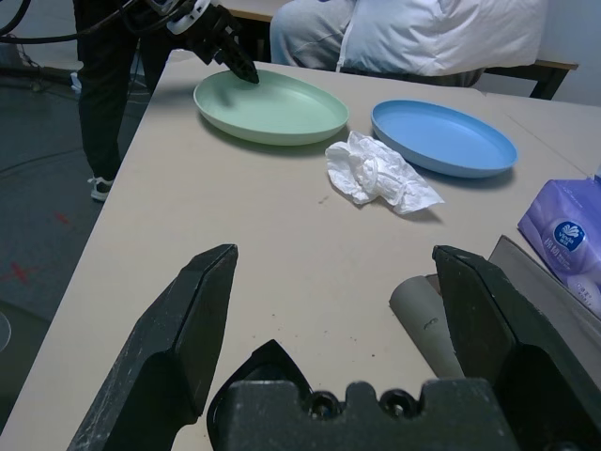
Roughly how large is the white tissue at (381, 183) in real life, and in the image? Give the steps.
Real size ≈ 9.5 cm
Edges: (339, 142), (409, 211)
Apparent size = √((409 - 339)² + (211 - 142)²) = 98 px
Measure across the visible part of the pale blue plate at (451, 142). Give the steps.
Real size ≈ 18.4 cm
Edges: (371, 116), (514, 164)
Apparent size = √((514 - 371)² + (164 - 116)²) = 151 px
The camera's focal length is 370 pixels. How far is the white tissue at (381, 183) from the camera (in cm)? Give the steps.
Distance from the camera = focal length · real size / apparent size = 370 · 9.5 / 98 = 35.9 cm
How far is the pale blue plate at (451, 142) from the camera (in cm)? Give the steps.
Distance from the camera = focal length · real size / apparent size = 370 · 18.4 / 151 = 45.1 cm
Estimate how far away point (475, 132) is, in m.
0.53
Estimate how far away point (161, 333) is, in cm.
7.9
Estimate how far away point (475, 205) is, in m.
0.39
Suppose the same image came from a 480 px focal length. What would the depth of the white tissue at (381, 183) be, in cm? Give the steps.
Distance from the camera = focal length · real size / apparent size = 480 · 9.5 / 98 = 46.5 cm
